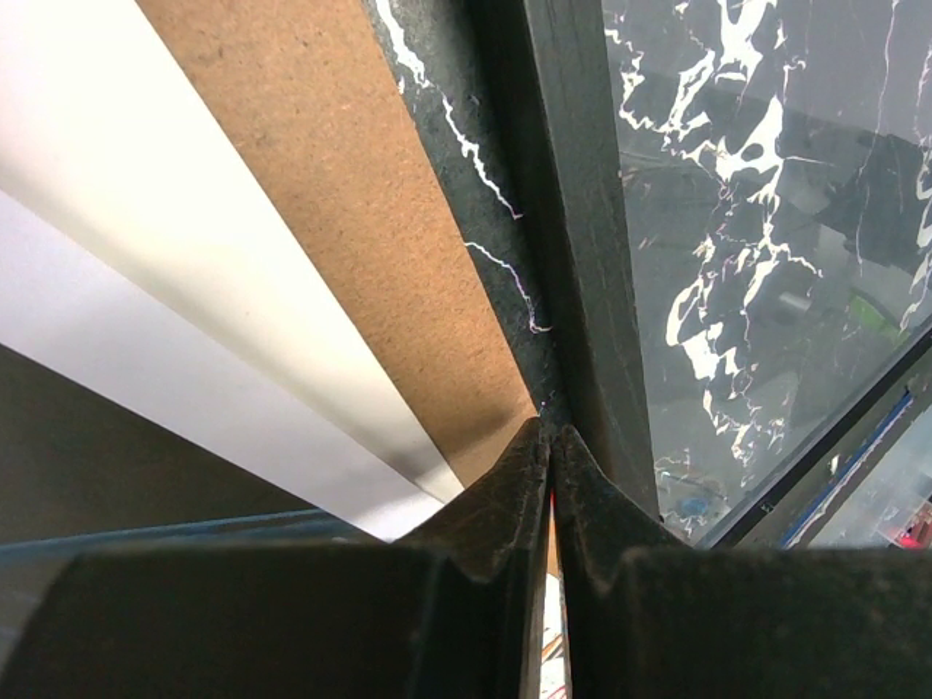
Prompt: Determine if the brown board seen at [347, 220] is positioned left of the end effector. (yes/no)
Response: yes

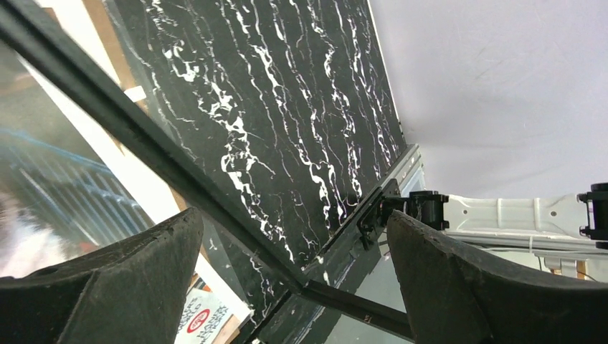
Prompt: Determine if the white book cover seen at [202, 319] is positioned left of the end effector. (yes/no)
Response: yes

